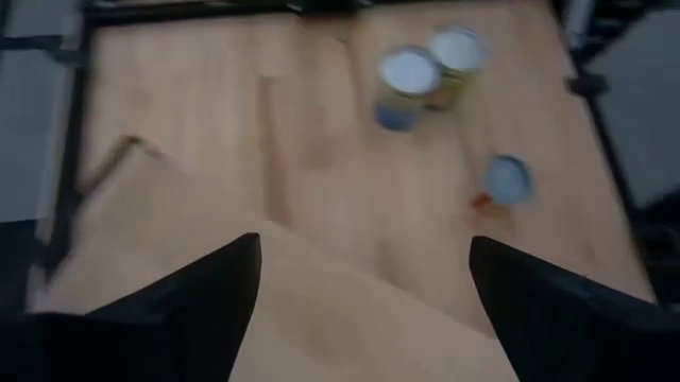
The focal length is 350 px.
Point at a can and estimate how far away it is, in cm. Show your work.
Location: (409, 74)
Edges: (405, 130), (410, 45)
Size in the image = √((410 − 405)² + (130 − 45)²) = 85 px
Physical size ≈ 10.7 cm
Depth = focal length × physical size / size in the image = 350 × 10.7 / 85 = 44.1 cm
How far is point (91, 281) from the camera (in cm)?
27.4
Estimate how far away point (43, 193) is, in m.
0.49
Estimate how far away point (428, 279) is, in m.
0.43
